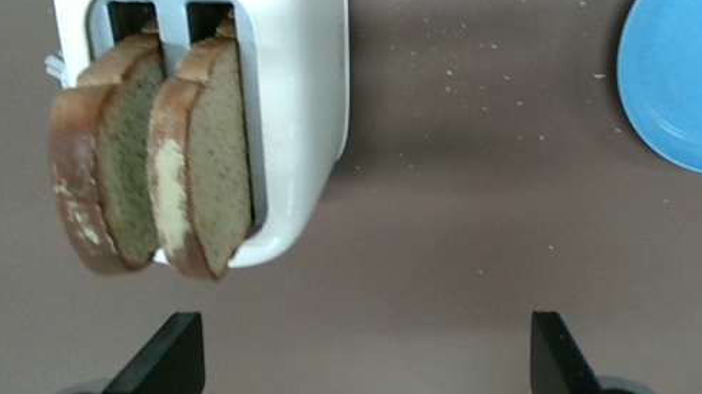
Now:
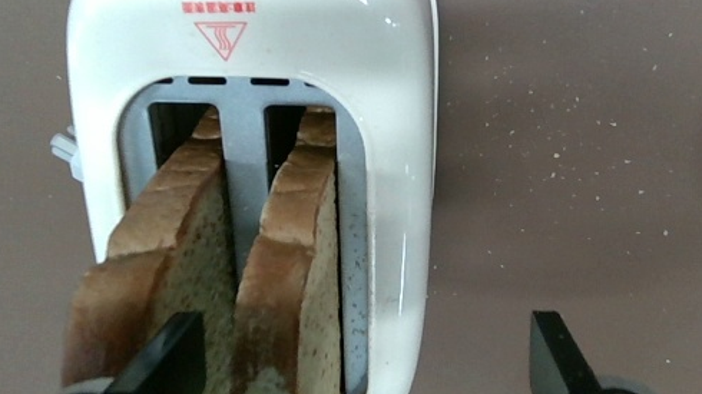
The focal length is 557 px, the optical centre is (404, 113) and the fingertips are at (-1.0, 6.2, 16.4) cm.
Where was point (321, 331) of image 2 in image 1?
[218, 145]
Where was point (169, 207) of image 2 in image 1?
[118, 61]
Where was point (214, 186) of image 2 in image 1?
[153, 59]
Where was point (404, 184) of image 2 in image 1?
[284, 56]
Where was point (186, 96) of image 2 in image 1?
out of view
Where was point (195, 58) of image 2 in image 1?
out of view
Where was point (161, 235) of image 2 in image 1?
[111, 75]
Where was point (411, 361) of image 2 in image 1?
[307, 202]
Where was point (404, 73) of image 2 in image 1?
out of view
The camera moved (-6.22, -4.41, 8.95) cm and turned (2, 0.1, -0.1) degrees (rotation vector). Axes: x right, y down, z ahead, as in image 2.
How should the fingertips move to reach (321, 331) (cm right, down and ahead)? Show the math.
In image 1: (218, 145)
Lens distortion: small
With the camera's turn undone = (218, 145) rotated by (-2, -0.1, 0.1) degrees = (216, 164)
Disparity in y = 164 − 331 = -167 px
Pixels from centre = 164 − 113 = 51 px
Depth = (focal length × move down − pixels from centre × move ahead) ÷ disparity = (557 × (-4.41) − 51 × 8.95) ÷ (-167) = (-2456.37 − 456.45) ÷ (-167) = -2912.82 ÷ (-167) = 17.4 cm
Right of the camera = (x − centre x) × depth ÷ focal length = (321 − 404) × 17.4 ÷ 557 = -2.6 cm
Down from the camera = (y − centre y) × depth ÷ focal length = (331 − 113) × 17.4 ÷ 557 = 6.8 cm
Offset = (right, down, depth) − fingertips = (-2.6, 6.8, 17.4) − (-1.0, 6.2, 16.4) = (-1.6, 0.6, 1.0) cm
Between the fingers? maybe
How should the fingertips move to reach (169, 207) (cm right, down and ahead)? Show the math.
In image 1: (118, 61)
Lens distortion: small
With the camera's turn undone = (118, 61) rotated by (-2, -0.1, 0.1) degrees = (118, 80)
Disparity in y = 80 − 207 = -127 px
Pixels from centre = 80 − 113 = -33 px
Depth = (focal length × move down − pixels from centre × move ahead) ÷ disparity = (557 × (-4.41) − (-33) × 8.95) ÷ (-127) = (-2456.37 − (-295.35)) ÷ (-127) = -2161.02 ÷ (-127) = 17.0 cm
Right of the camera = (x − centre x) × depth ÷ focal length = (169 − 404) × 17.0 ÷ 557 = -7.2 cm
Down from the camera = (y − centre y) × depth ÷ focal length = (207 − 113) × 17.0 ÷ 557 = 2.9 cm
Offset = (right, down, depth) − fingertips = (-7.2, 2.9, 17.0) − (-1.0, 6.2, 16.4) = (-6.2, -3.3, 0.6) cm
Between the fingers? no
